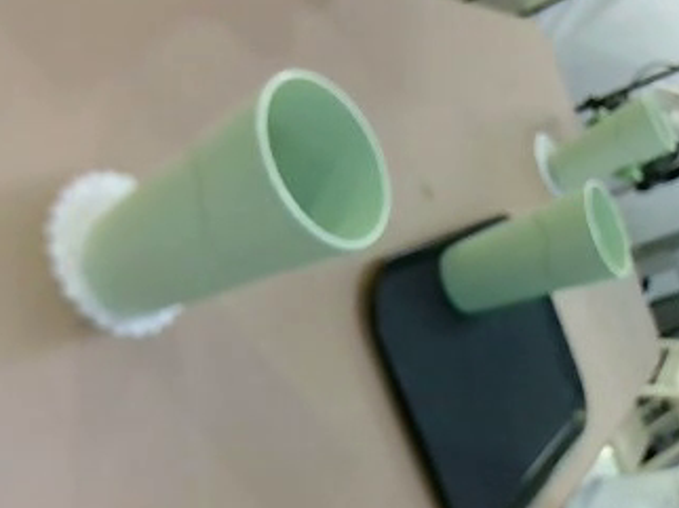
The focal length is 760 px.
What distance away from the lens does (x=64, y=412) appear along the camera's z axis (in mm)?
379

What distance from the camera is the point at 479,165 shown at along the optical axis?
2.782 ft

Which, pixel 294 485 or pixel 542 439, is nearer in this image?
pixel 294 485

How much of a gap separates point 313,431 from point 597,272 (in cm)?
27.0

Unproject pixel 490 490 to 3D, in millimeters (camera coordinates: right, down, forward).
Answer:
(132, 211, 656)

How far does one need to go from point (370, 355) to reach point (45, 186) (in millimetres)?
285

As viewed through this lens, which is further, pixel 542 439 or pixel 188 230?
pixel 542 439

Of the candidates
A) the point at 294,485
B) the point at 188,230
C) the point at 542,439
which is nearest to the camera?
the point at 188,230

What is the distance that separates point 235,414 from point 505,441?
328 millimetres

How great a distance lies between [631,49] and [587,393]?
2520mm

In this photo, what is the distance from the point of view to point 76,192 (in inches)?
16.86

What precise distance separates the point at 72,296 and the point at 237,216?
12.8 cm

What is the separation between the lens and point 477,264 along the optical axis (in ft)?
2.204

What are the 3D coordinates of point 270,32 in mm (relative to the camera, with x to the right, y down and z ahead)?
(-60, -184, 623)

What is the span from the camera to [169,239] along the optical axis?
1.204 ft

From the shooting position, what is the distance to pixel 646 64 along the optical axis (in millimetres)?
2970

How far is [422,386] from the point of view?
2.064 feet

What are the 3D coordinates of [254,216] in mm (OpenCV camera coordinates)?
(-37, -16, 330)

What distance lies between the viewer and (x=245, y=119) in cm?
32.5

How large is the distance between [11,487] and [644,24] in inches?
123.76

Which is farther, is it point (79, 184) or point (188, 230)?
point (79, 184)

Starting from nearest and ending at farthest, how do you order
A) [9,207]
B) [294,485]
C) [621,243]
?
[9,207] < [294,485] < [621,243]

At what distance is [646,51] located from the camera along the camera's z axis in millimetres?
2961
